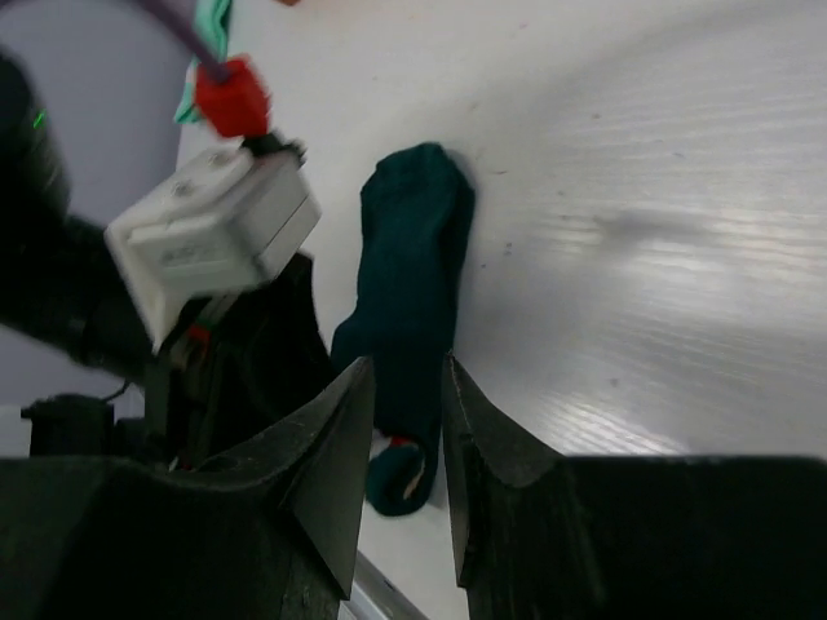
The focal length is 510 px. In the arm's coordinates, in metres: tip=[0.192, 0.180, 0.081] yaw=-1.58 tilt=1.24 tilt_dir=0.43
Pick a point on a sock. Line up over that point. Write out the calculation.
Sock: at (418, 196)
Going straight down, the gripper lands at: (560, 373)
Error right in the image ≈ -0.076 m
Error up in the image ≈ 0.090 m
Image right, in the arm's axes = (cos(yaw), sin(yaw)) = (cos(-1.58), sin(-1.58)) = (-0.009, -1.000)
Image up, in the arm's axes = (-sin(yaw), cos(yaw)) = (1.000, -0.009)
Move = error right * image right + error up * image up = -0.076 * (-0.009, -1.000) + 0.090 * (1.000, -0.009) = (0.091, 0.075) m
New position = tip + move = (0.192, 0.180) + (0.091, 0.075) = (0.283, 0.255) m
Length of the move = sqrt(0.091^2 + 0.075^2) = 0.118 m
Already lined up (within 0.02 m)? 0.118 >= 0.02, so no
